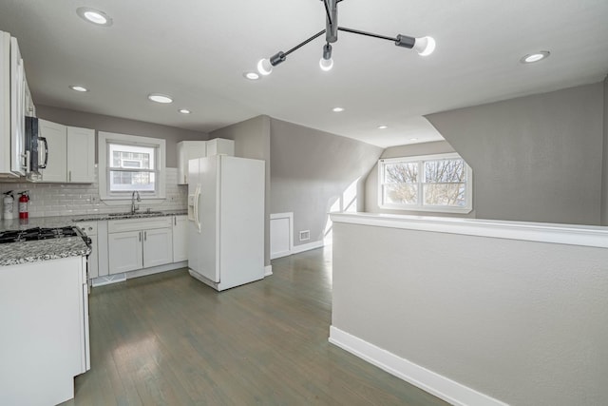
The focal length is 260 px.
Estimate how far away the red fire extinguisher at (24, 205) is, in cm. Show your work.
Opposite edges: (24, 191), (24, 219)
Real size ≈ 36.2 cm
Size in the image = 219 - 191 = 28 px
Depth = focal length × real size / size in the image = 260 × 36.2 / 28 = 336.1 cm
